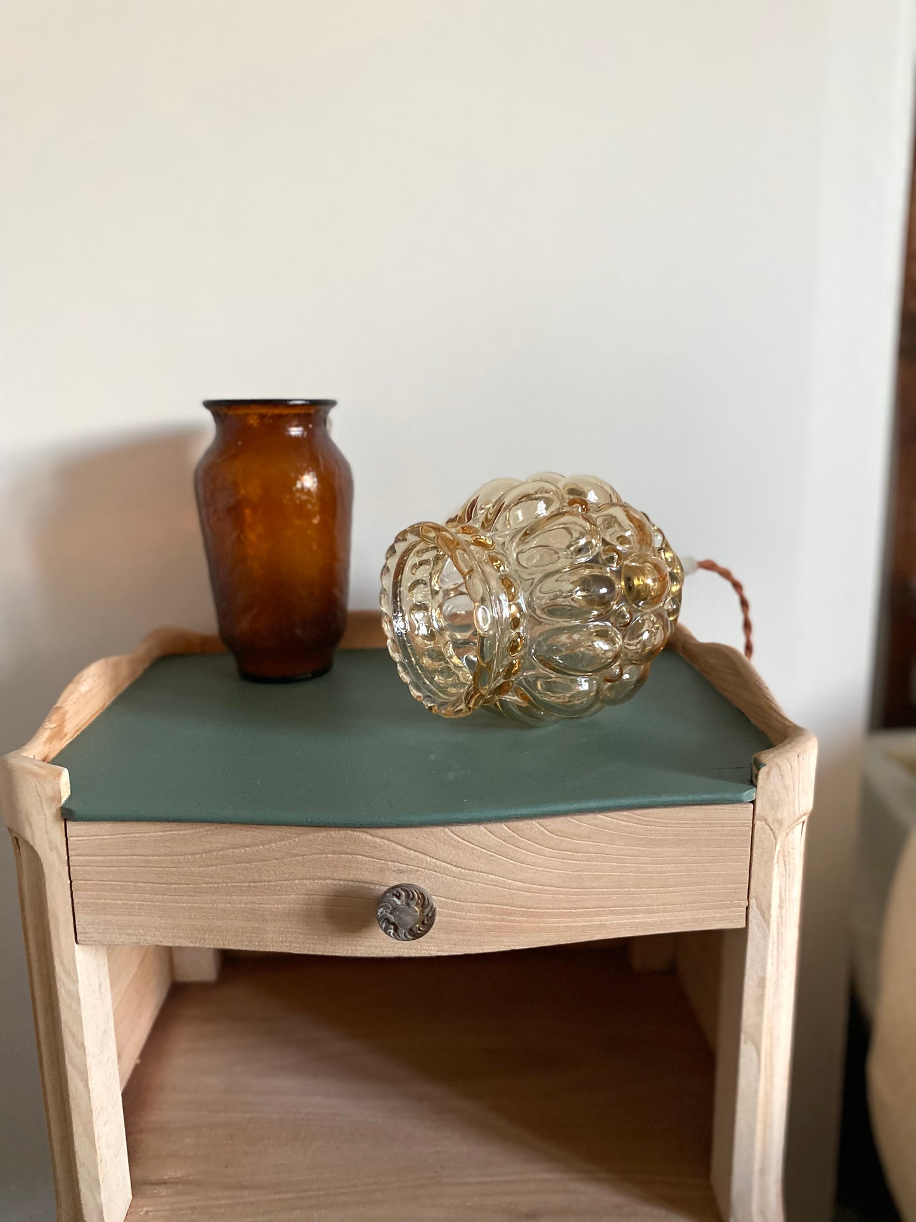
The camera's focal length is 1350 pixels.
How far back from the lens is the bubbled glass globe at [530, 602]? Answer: About 672 mm.
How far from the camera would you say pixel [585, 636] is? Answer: About 667 mm.
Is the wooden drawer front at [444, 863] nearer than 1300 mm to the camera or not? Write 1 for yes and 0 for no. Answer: 1
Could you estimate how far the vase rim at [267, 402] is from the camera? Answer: About 731 mm.
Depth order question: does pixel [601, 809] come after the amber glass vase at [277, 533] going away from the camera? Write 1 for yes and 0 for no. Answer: 0
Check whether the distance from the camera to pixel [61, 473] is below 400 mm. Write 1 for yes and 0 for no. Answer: 0
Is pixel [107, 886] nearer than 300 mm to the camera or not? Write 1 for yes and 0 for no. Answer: 0
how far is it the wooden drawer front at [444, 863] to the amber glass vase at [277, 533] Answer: About 234 mm.
